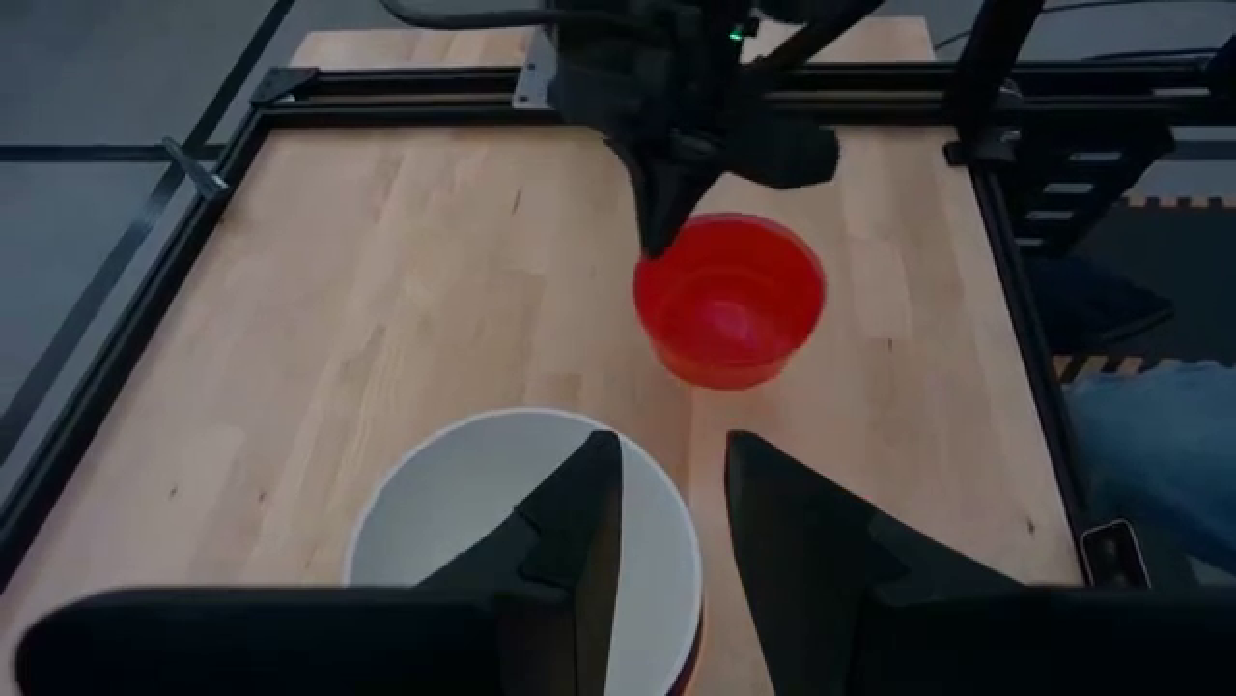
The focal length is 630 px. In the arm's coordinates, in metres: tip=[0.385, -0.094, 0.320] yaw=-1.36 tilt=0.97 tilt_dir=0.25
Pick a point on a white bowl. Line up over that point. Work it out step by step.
White bowl: pixel (452, 497)
Where the gripper would land: (670, 656)
Offset right in the image ~ -0.105 m
Offset up in the image ~ 0.075 m
Image right, in the arm's axes = (cos(yaw), sin(yaw)) = (cos(-1.36), sin(-1.36)) = (0.209, -0.978)
Image up, in the arm's axes = (-sin(yaw), cos(yaw)) = (0.978, 0.209)
Move = offset right * image right + offset up * image up = -0.105 * (0.209, -0.978) + 0.075 * (0.978, 0.209) = (0.051, 0.118) m
Target = tip + move = (0.385, -0.094) + (0.051, 0.118) = (0.436, 0.024) m
Distance to move = sqrt(0.051**2 + 0.118**2) = 0.129 m
Lined up to begin with (within 0.02 m)? 0.129 >= 0.02, so no
